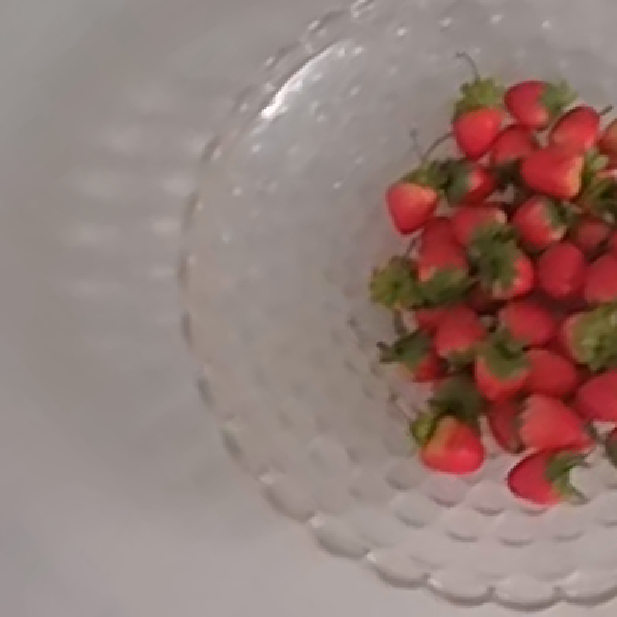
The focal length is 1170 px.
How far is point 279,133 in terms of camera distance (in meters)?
0.673

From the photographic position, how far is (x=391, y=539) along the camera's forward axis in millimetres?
621

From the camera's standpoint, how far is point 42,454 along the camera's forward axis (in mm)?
696

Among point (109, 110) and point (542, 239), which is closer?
point (542, 239)

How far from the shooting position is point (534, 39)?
68.4 centimetres

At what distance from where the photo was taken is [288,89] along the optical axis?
2.232 ft

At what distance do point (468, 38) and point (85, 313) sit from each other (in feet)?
0.924

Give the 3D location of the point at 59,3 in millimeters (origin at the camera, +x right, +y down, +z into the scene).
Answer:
(-163, -200, 761)

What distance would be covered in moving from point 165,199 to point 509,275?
22.3 centimetres

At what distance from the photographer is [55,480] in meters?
0.693

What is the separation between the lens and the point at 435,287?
25.56 inches

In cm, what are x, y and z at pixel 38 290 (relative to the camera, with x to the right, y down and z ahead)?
(-16.4, -1.1, 71.0)

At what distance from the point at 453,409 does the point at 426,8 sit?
233 mm

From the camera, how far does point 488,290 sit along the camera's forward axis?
2.151ft

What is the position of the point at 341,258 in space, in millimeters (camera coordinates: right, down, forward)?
(20, -30, 693)

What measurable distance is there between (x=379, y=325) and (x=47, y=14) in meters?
0.300

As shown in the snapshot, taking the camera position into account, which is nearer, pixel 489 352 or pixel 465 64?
pixel 489 352

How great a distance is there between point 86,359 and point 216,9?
9.43 inches

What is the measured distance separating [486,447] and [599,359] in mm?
79

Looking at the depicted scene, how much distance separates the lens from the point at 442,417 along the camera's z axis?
640mm

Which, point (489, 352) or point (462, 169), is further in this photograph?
point (462, 169)
